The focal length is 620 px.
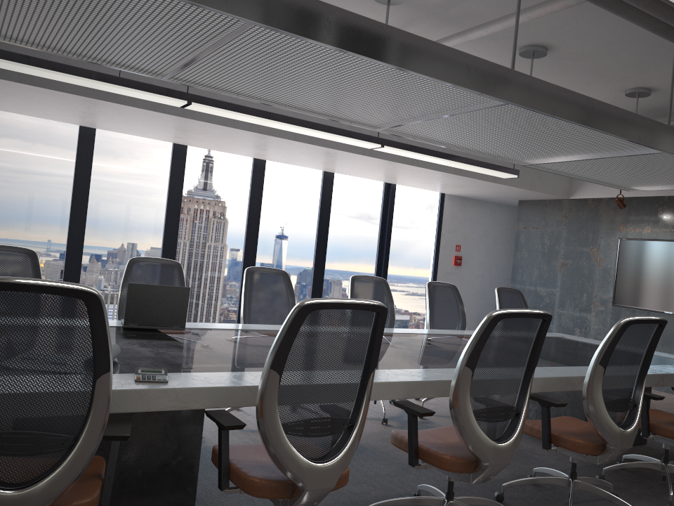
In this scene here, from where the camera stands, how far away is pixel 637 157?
190 inches

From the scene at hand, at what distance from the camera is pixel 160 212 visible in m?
8.13

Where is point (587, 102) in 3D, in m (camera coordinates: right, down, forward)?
(1.60, -0.96, 3.94)

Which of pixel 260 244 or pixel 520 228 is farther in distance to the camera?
pixel 520 228

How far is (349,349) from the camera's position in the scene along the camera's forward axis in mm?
2424

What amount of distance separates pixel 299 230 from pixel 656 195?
4.94 m

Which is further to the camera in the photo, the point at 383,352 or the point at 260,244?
the point at 260,244

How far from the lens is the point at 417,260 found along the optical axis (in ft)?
34.0

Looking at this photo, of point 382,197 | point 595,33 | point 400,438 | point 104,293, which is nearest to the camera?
point 400,438

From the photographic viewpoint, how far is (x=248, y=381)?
261 cm

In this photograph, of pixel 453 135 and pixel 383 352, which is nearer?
pixel 383 352

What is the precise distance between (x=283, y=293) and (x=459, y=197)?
20.8 ft

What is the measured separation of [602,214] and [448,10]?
513cm

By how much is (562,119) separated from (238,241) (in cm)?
566

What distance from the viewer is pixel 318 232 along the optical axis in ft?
30.8

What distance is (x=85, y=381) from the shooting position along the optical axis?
195cm

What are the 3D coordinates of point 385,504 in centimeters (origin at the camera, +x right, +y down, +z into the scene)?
(24, 124, 308)

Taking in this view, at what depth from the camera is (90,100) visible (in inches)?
231

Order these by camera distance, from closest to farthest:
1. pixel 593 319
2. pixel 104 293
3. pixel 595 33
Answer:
pixel 595 33 < pixel 104 293 < pixel 593 319

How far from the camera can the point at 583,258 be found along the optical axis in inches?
360

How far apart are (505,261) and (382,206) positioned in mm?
2908

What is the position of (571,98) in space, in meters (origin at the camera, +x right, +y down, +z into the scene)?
(1.46, -0.96, 3.86)

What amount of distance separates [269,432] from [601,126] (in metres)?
3.03
